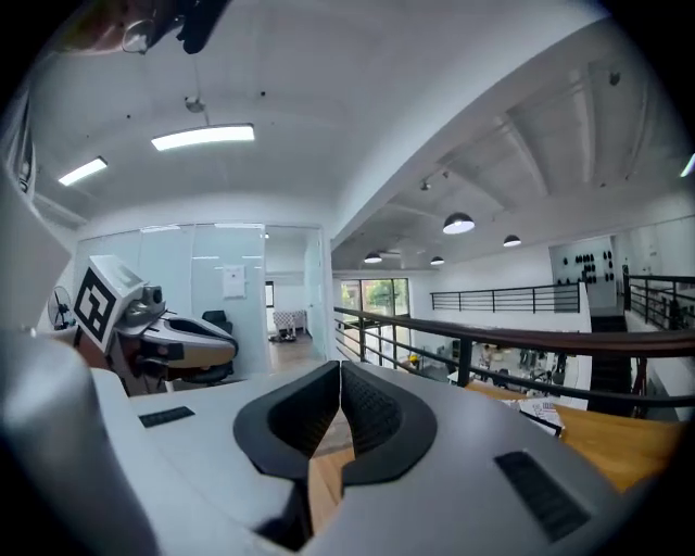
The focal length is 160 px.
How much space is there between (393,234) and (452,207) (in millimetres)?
2207

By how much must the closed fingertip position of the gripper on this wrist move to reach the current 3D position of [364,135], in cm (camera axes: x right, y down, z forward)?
(22.1, -178.8, 150.5)

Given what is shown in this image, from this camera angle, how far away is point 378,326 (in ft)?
22.16

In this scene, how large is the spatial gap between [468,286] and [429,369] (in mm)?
3910

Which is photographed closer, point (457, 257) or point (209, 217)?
point (209, 217)

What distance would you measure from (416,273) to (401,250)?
254.7 centimetres

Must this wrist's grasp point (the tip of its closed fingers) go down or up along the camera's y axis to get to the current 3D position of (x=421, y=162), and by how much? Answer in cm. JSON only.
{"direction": "up", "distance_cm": 93.4}

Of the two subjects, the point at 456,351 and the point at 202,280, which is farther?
the point at 456,351

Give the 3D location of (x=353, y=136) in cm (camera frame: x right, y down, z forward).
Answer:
(9.4, -194.5, 183.3)

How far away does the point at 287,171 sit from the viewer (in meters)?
2.53

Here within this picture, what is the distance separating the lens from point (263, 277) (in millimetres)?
2349

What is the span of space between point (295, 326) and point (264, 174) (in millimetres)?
4241

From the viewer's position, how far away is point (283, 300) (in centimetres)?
517.9

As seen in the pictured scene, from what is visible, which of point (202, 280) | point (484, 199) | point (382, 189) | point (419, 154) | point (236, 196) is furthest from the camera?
point (484, 199)

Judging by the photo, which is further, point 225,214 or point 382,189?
point 225,214

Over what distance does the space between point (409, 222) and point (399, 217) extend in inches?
20.32

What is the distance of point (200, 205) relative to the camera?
77.21 inches

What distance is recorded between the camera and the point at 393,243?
19.714 feet

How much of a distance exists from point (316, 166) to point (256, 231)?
1.60 m

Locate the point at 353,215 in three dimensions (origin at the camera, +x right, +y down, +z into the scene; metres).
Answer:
(0.086, -0.793, 1.992)

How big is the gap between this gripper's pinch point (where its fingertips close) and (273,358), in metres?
3.63

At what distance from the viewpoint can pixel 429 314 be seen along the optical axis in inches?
295.94

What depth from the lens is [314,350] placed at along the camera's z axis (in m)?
3.44

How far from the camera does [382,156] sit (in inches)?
52.64

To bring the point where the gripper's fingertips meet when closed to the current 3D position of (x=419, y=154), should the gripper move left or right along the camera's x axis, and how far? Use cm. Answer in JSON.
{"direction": "right", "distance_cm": 53.5}

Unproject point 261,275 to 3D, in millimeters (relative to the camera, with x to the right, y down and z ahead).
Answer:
(-1302, -47, 2340)

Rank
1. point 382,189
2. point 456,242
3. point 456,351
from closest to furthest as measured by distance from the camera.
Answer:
1. point 382,189
2. point 456,242
3. point 456,351
